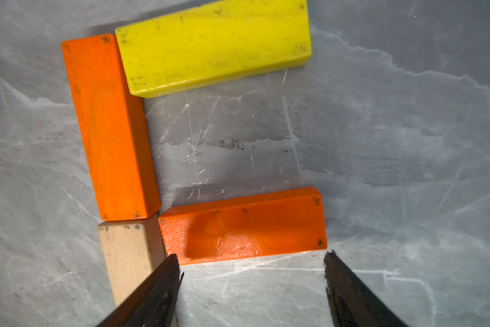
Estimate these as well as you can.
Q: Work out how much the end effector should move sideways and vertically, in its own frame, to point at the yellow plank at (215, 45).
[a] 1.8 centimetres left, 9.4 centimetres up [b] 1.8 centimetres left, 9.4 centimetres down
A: [a] 1.8 centimetres left, 9.4 centimetres up
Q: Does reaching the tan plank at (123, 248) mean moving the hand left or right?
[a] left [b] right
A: [a] left
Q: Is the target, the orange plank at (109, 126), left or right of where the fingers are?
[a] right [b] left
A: [b] left
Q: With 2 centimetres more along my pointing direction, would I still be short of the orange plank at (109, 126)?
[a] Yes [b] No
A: [a] Yes
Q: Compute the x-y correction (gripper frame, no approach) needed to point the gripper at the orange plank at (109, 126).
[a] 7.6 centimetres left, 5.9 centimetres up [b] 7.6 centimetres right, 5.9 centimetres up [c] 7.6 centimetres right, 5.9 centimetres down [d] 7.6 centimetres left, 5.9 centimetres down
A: [a] 7.6 centimetres left, 5.9 centimetres up
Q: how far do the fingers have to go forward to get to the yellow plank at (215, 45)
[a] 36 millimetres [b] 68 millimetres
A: [a] 36 millimetres
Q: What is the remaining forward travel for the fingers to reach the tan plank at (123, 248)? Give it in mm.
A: 11 millimetres
